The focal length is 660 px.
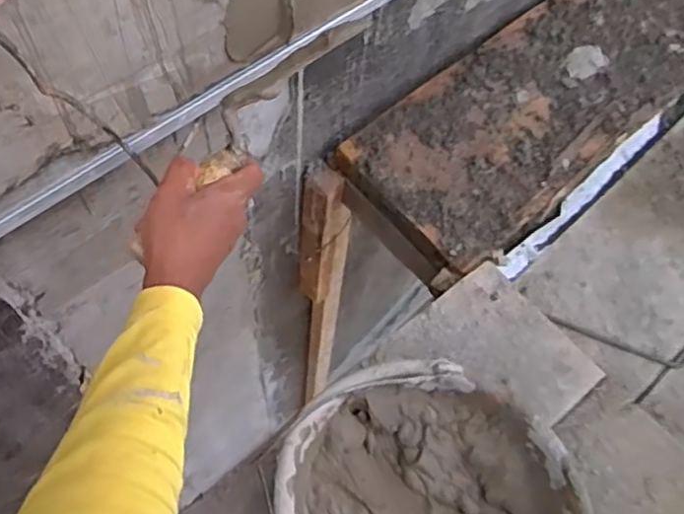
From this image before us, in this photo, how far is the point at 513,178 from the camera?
970mm

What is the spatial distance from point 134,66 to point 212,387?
1.081 metres

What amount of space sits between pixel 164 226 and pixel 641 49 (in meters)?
0.913

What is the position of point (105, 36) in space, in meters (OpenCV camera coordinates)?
(-0.184, -0.171, 0.480)

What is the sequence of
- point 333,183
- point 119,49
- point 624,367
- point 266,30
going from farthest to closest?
1. point 333,183
2. point 624,367
3. point 266,30
4. point 119,49

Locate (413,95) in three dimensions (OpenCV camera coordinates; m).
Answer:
(0.107, -0.248, 1.006)

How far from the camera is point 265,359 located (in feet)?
5.479

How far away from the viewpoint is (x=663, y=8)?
113.0cm

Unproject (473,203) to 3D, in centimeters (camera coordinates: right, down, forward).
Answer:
(17.8, -7.7, 94.2)

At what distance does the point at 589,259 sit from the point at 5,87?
2.489 feet

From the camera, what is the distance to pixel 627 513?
0.747m

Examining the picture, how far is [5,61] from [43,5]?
5.0 centimetres

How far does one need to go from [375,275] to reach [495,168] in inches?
33.69

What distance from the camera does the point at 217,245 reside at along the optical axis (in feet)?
1.657

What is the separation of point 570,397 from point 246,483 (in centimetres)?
36.9

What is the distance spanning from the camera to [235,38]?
587mm

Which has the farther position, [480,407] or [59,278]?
[59,278]

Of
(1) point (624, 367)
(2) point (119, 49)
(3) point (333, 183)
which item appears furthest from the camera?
(3) point (333, 183)

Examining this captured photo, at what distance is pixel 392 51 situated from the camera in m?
0.918

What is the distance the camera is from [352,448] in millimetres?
651

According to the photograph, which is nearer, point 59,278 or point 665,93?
point 59,278

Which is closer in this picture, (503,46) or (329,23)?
(329,23)

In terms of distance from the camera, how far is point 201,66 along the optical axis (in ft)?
1.912
